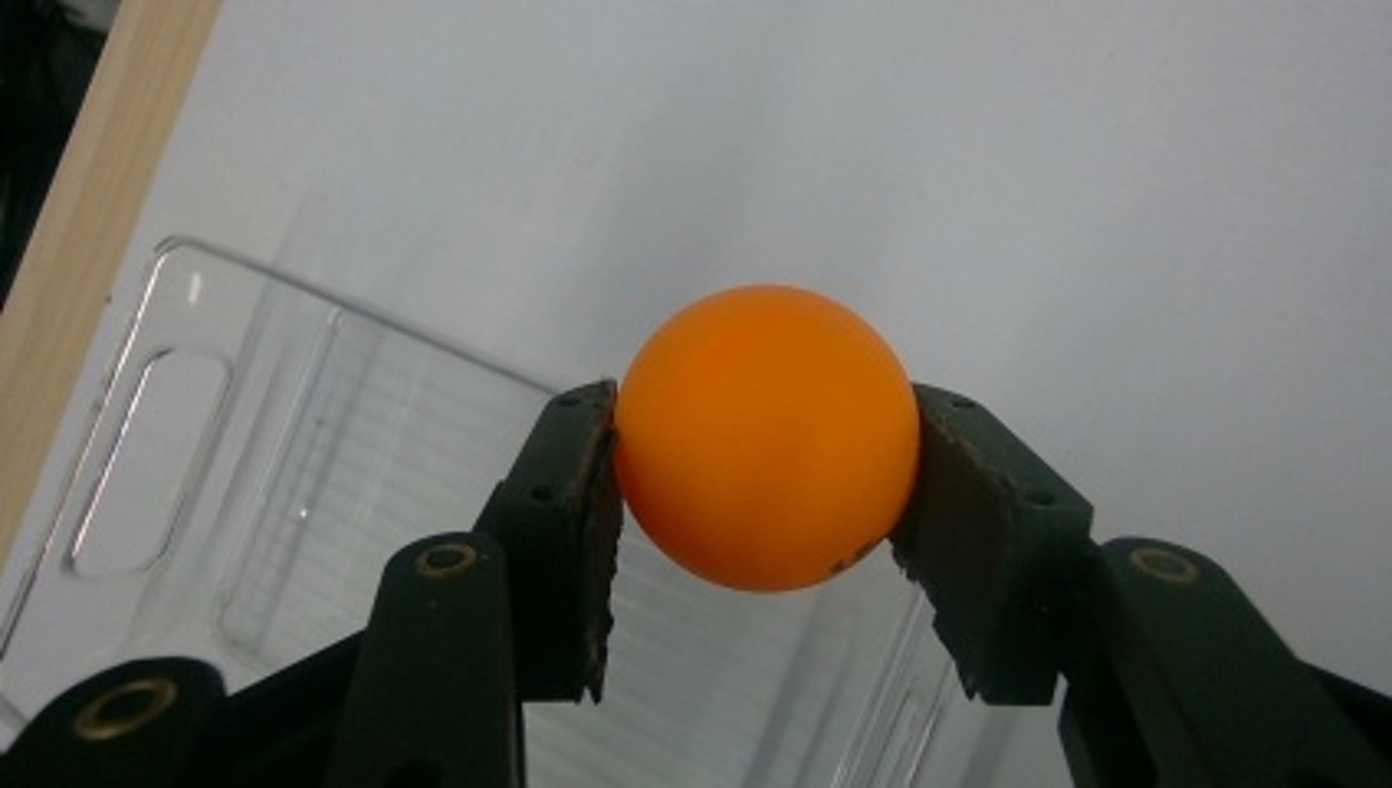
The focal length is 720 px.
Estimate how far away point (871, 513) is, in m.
0.077
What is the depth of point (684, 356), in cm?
8.0
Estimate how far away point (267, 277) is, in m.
0.315
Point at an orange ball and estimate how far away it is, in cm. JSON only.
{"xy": [766, 418], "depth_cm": 7.5}
